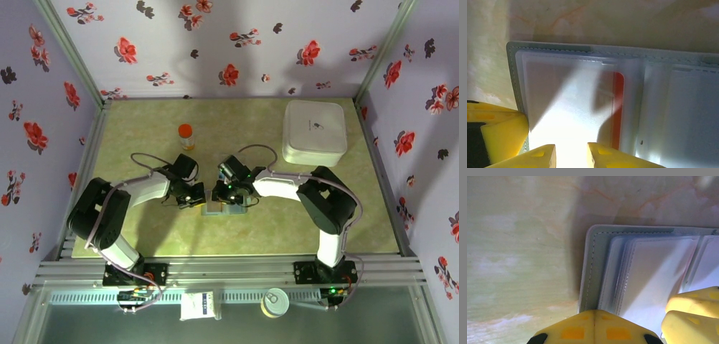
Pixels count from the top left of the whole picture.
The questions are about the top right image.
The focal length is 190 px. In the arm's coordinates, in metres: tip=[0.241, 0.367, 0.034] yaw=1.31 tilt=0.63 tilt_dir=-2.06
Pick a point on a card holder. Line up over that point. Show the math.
Card holder: at (516, 84)
Spot straight below the gripper: (581, 142)
Error right in the picture ≈ -0.049 m
Error up in the picture ≈ 0.024 m
Picture right, in the arm's axes = (cos(yaw), sin(yaw)) = (cos(1.31), sin(1.31)) = (0.258, 0.966)
Picture up, in the arm's axes = (-sin(yaw), cos(yaw)) = (-0.966, 0.258)
Move = error right * picture right + error up * picture up = -0.049 * (0.258, 0.966) + 0.024 * (-0.966, 0.258) = (-0.036, -0.041) m
Target = tip + move = (0.241, 0.367) + (-0.036, -0.041) = (0.205, 0.326) m
Distance to move = sqrt((-0.036)^2 + (-0.041)^2) = 0.055 m
Lined up to begin with (within 0.02 m)? 0.055 >= 0.02, so no
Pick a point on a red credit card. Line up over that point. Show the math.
Red credit card: at (618, 108)
Spot straight below the gripper: (581, 142)
Error right in the picture ≈ 0.020 m
Error up in the picture ≈ 0.025 m
Picture right, in the arm's axes = (cos(yaw), sin(yaw)) = (cos(1.31), sin(1.31)) = (0.258, 0.966)
Picture up, in the arm's axes = (-sin(yaw), cos(yaw)) = (-0.966, 0.258)
Move = error right * picture right + error up * picture up = 0.020 * (0.258, 0.966) + 0.025 * (-0.966, 0.258) = (-0.019, 0.026) m
Target = tip + move = (0.241, 0.367) + (-0.019, 0.026) = (0.222, 0.393) m
Distance to move = sqrt((-0.019)^2 + 0.026^2) = 0.032 m
Lined up to begin with (within 0.02 m)? 0.032 >= 0.02, so no
